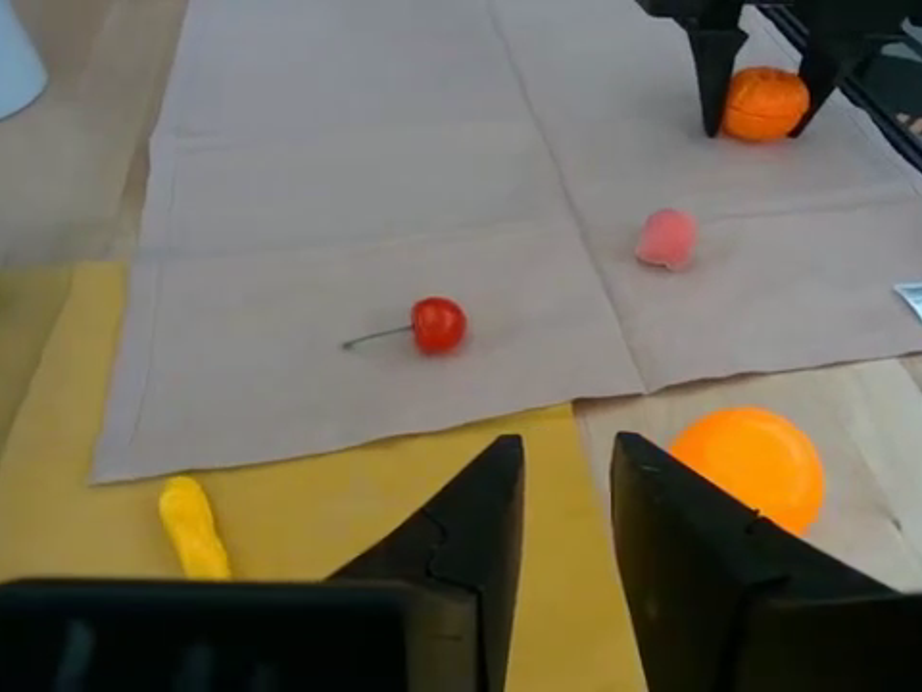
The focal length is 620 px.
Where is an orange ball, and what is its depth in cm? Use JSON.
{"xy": [744, 448], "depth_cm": 21.3}
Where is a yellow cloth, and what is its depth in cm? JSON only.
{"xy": [304, 510], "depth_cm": 23.5}
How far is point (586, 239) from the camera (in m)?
0.34
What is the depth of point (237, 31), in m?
0.45
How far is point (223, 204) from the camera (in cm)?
33.7
